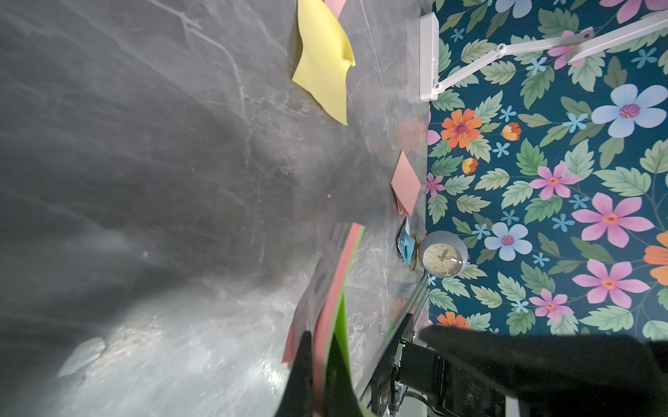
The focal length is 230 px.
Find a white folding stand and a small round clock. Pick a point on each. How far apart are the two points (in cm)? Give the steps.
White folding stand: pixel (588, 44), depth ~ 34.3 cm
Small round clock: pixel (442, 252), depth ~ 45.9 cm
Difference in the image plane ~ 34.5 cm
Depth difference = 45.9 - 34.3 = 11.6 cm
Distance = sqrt(difference in the image plane**2 + depth difference**2) = sqrt(34.5**2 + 11.6**2) = 36.4 cm
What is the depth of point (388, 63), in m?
0.33
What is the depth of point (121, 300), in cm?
9.4
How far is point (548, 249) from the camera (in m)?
0.52
